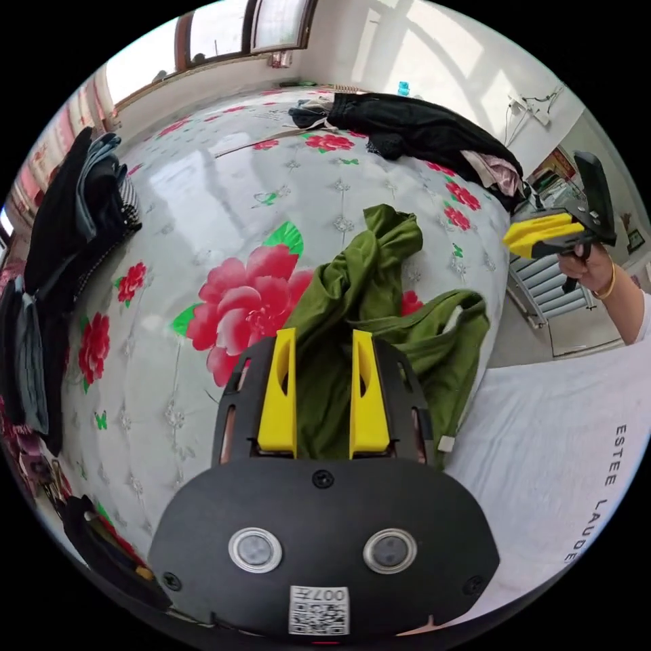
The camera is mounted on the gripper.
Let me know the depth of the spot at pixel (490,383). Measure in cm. 24.5 centimeters.
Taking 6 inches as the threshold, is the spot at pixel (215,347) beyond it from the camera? Yes.
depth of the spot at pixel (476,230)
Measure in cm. 35.5 centimeters.
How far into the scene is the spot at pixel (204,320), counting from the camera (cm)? 23.3 centimeters.
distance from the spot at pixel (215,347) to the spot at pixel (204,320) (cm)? 4.4 centimeters.
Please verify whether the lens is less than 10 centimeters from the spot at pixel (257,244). No.
